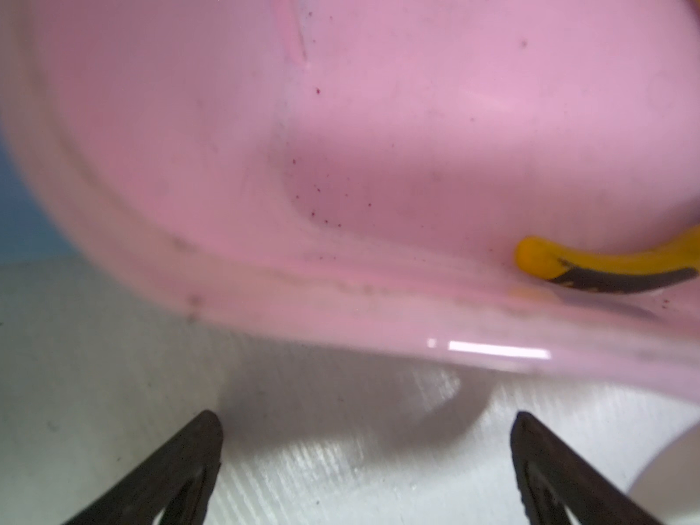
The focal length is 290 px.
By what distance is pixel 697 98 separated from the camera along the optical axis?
0.087m

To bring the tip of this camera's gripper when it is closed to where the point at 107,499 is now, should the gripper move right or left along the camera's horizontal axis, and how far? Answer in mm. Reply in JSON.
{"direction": "left", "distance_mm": 57}

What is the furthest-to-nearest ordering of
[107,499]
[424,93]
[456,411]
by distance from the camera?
1. [456,411]
2. [424,93]
3. [107,499]

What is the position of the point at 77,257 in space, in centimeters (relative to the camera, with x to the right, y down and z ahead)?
(-8.3, -0.2, 9.5)

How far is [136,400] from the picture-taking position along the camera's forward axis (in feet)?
0.325

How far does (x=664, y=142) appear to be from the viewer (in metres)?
0.088

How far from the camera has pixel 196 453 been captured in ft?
0.280

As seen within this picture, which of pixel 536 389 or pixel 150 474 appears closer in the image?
pixel 150 474

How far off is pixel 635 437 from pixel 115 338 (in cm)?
19.1

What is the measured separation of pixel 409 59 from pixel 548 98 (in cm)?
4.4

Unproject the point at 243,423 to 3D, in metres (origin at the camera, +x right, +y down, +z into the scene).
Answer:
(-0.036, 0.051, 0.102)

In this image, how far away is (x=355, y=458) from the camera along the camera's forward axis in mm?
105

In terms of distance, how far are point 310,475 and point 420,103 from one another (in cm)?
12.1

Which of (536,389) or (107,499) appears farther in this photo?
(536,389)

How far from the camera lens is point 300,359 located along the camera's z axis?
101 millimetres

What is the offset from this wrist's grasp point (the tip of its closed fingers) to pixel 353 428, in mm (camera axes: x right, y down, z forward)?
(-4, 5, 8)

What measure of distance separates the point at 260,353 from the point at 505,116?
105 millimetres

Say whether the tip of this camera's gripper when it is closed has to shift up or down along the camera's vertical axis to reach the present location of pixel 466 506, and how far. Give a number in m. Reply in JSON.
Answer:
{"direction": "down", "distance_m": 0.036}

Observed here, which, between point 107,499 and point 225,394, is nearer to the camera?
point 107,499

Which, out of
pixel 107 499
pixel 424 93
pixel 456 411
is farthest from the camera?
pixel 456 411

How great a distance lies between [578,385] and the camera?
106 mm

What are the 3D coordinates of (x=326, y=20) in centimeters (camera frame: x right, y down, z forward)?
(-0.7, -6.4, 8.3)

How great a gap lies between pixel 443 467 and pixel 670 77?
0.470ft

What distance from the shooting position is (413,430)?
0.344 ft

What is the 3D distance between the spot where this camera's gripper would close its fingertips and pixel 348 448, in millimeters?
16

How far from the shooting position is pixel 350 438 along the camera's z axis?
104 millimetres

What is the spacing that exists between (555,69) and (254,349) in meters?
0.125
